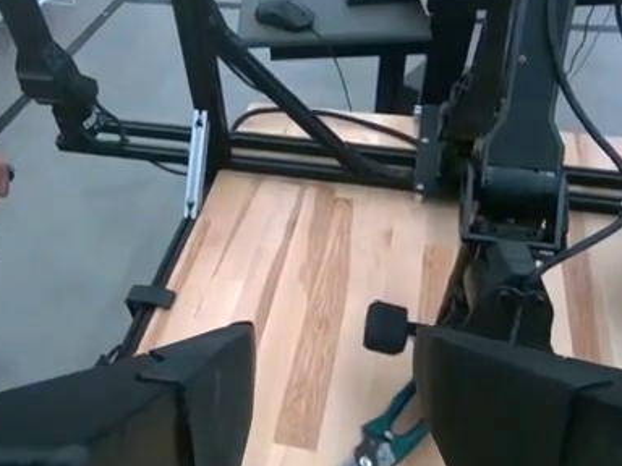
point x=83, y=83 depth value (centimeters) = 82
camera proximity point x=153, y=214 vs point x=389, y=458 = point x=389, y=458
depth of point x=167, y=296 (centimeters) = 66
further back: point x=446, y=62 or point x=520, y=288 = point x=446, y=62
depth to point x=289, y=18 (centimeters) = 99
estimated 3D distance, point x=167, y=296 to point x=446, y=62 (centimeters) = 71
